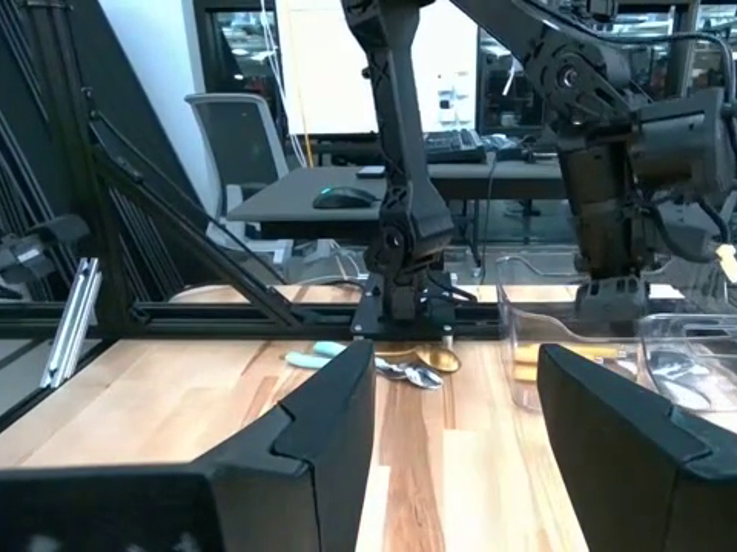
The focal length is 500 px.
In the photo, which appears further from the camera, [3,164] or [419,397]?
[3,164]

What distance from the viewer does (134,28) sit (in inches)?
121.98

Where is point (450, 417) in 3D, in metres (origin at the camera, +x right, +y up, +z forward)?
(0.078, -0.134, 0.462)

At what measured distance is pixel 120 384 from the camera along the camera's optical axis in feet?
1.835

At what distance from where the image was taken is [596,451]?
0.077 meters

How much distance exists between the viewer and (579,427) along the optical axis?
8.2 cm

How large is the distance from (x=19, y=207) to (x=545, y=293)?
8.898 ft

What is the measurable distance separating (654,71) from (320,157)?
7.449ft

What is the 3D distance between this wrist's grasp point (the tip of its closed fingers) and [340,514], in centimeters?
4.6

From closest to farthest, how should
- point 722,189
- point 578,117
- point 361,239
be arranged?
point 722,189 → point 578,117 → point 361,239

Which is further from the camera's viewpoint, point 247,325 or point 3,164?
point 3,164

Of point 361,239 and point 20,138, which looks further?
point 20,138

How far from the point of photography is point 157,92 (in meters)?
3.211

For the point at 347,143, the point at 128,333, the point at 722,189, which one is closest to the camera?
the point at 722,189

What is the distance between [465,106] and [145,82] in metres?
1.961

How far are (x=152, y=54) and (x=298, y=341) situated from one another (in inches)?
124.98

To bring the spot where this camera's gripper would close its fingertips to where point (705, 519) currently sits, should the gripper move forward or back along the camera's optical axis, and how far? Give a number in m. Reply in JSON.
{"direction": "back", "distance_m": 0.055}

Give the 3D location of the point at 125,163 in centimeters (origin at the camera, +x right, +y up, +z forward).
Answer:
(-27.8, 13.0, 60.1)

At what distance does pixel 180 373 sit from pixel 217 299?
7.26 inches

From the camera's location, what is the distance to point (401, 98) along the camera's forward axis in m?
0.523

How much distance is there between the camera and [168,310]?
0.692 metres

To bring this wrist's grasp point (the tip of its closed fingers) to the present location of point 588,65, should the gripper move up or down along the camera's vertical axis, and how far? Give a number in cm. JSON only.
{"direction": "up", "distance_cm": 18.5}

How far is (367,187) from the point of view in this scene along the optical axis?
47.43 inches

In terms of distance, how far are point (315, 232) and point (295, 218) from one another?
0.048 metres

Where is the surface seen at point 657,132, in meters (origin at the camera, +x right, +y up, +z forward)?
(0.219, 0.109, 0.352)

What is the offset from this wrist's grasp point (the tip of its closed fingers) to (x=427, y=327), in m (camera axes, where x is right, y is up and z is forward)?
(0.050, -0.044, 0.490)

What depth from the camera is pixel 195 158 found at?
336.3 centimetres
